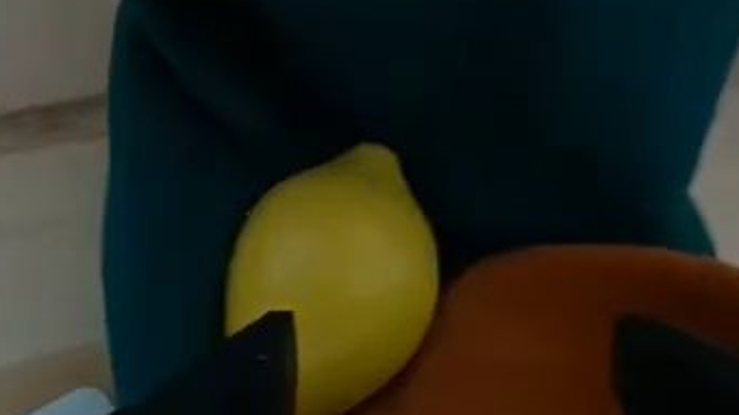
- closer one? the lemon at (333, 277) / point (42, 396)
Tell me briefly.
- the lemon at (333, 277)
- Which is farther out, point (72, 179) or point (485, 350)? Tell me briefly.
- I think point (72, 179).
- Between point (485, 350) and the lemon at (333, 277), how far is it? Report lengths in millimetres. Tell me briefly.
- 35 millimetres or so.
- How far back from the lens is point (16, 16)? Report lengths in millimetres. Tell me briefly.
- 155 millimetres from the camera.
- Determine the distance from point (683, 244) to point (535, 290). Report lengths in millimetres. Tell me briefly.
- That's roughly 38 millimetres.
